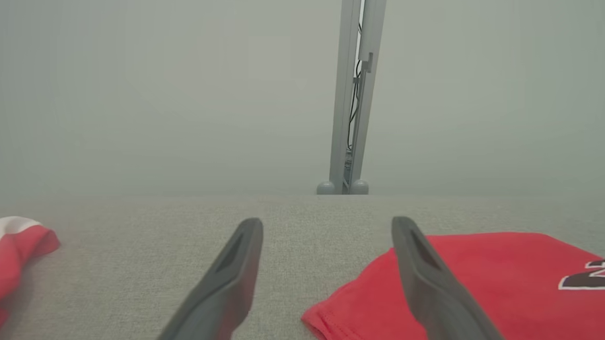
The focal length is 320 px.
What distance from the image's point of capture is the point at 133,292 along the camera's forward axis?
0.830ft

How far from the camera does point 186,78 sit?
0.60m

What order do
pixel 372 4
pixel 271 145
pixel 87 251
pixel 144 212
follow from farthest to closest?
pixel 271 145, pixel 372 4, pixel 144 212, pixel 87 251

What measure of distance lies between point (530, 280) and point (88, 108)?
0.71m

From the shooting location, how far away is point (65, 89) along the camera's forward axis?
609 mm

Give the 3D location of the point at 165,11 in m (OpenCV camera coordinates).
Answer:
(-0.217, -0.252, 0.559)

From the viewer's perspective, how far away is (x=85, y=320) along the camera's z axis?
0.750 ft

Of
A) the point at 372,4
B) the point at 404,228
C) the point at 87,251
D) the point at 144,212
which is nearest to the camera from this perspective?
the point at 404,228

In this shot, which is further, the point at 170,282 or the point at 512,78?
the point at 512,78

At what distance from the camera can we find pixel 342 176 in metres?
0.71

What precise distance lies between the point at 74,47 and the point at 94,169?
0.743 ft

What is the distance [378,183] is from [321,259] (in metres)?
0.47

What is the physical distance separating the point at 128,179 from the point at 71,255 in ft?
1.39

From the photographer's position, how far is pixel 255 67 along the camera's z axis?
599mm

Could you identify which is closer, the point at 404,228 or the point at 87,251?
the point at 404,228

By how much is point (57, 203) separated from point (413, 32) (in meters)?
0.59

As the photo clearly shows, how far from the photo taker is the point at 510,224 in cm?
34.8

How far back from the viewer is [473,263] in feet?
0.74

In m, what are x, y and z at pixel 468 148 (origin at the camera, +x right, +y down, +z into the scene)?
(0.360, -0.048, 0.679)

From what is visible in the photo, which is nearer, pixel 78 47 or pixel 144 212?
pixel 144 212

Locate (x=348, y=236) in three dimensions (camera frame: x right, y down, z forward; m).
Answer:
(0.047, 0.067, 0.323)

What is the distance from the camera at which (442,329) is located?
0.213 ft

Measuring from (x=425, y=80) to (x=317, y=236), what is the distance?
1.436 ft
